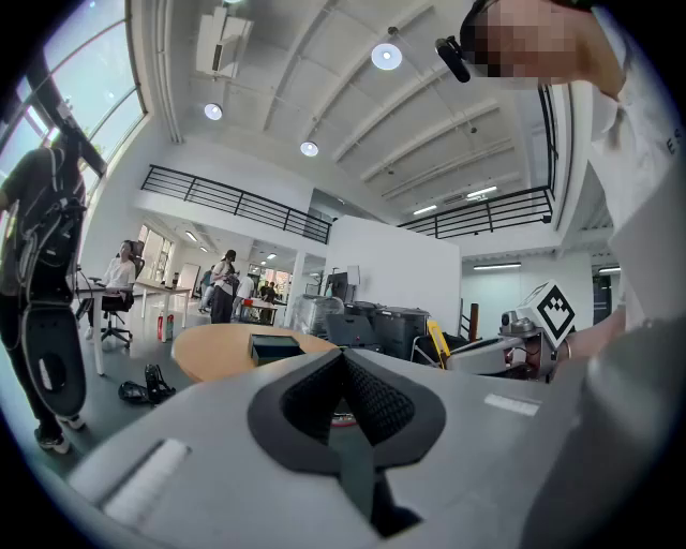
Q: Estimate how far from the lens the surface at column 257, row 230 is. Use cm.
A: 383.6 cm.
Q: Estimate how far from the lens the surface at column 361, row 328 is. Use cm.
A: 135.4 cm.
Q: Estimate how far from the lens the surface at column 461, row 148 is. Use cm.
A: 372.4 cm.
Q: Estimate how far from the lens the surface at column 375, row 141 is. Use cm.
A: 439.4 cm.
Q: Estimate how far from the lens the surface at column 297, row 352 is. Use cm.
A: 73.7 cm.
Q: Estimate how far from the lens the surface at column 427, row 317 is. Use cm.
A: 158.7 cm.
